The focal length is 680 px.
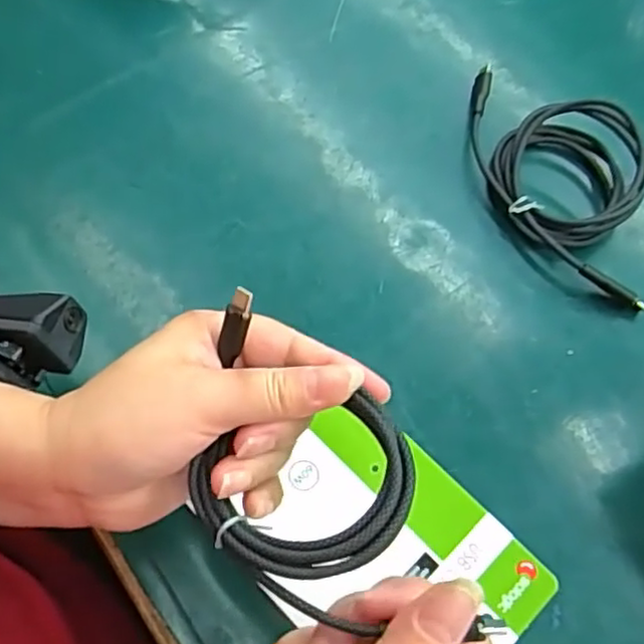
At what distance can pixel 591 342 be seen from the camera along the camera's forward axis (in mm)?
366

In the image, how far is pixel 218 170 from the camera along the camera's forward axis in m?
0.40

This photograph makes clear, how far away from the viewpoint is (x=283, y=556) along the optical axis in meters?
0.23

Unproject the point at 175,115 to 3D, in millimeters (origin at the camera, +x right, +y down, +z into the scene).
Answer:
(-88, -124, 411)

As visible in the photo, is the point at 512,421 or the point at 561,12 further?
the point at 561,12

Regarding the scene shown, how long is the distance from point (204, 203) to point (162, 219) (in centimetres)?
2.6

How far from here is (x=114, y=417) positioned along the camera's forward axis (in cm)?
23.7

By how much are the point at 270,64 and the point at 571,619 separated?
345mm

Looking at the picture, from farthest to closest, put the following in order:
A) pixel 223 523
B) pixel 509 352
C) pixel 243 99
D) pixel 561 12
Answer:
pixel 561 12 → pixel 243 99 → pixel 509 352 → pixel 223 523

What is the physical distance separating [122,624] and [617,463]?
0.28 metres

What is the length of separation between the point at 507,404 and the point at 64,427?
21.4 centimetres

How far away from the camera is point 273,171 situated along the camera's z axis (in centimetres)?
39.6

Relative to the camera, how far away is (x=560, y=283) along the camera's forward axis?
0.38 m

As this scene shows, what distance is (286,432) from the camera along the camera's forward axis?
25.9cm

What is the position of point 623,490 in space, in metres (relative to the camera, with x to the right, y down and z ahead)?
(0.145, 0.081, 0.334)

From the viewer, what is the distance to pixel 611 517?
1.077 ft

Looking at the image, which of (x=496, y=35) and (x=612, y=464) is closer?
(x=612, y=464)

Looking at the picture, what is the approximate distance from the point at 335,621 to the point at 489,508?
12.7 cm

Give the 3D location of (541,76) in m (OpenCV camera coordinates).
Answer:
(0.137, -0.154, 0.441)

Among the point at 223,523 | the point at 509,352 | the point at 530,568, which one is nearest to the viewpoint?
the point at 223,523

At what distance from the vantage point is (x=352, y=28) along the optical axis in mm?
439

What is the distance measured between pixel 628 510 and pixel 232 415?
0.20 m
